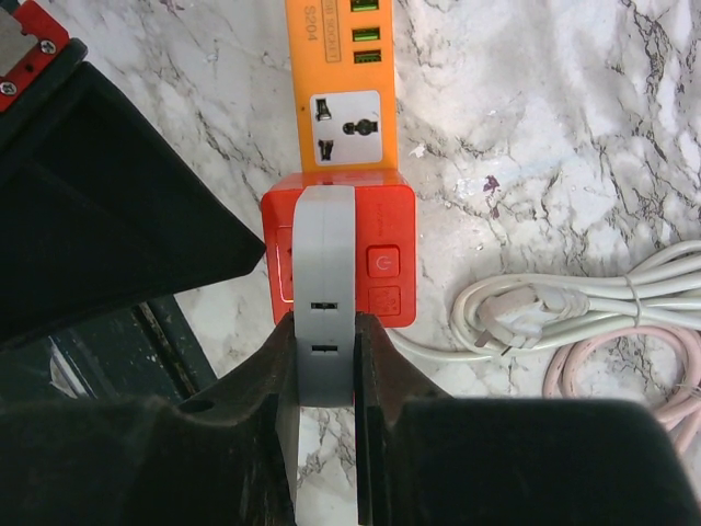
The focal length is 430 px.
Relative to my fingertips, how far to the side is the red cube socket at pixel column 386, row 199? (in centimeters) Right 1.8 cm
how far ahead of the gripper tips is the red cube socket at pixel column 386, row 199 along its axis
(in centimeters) 3.9 cm
